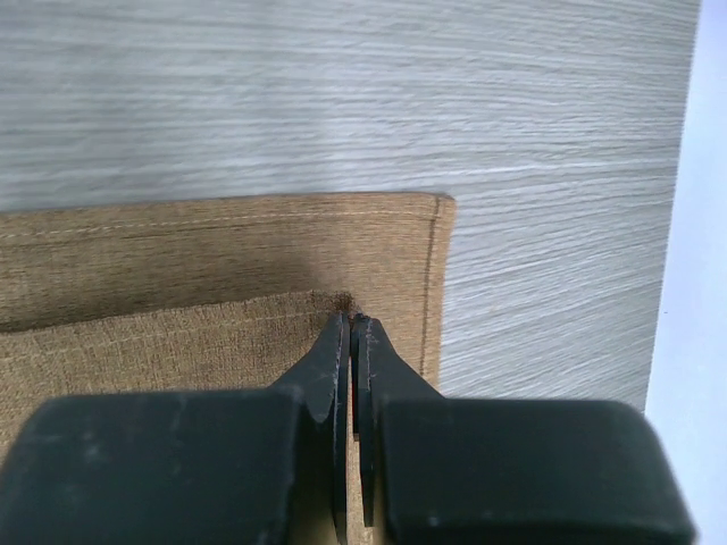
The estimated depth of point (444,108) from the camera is 18.5 cm.
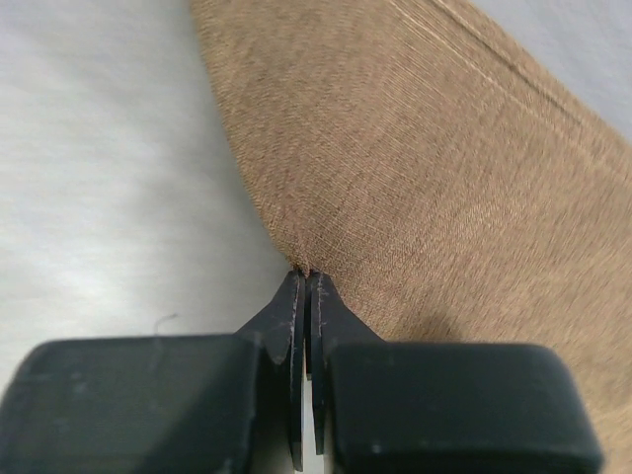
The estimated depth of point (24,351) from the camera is 12.9 cm.
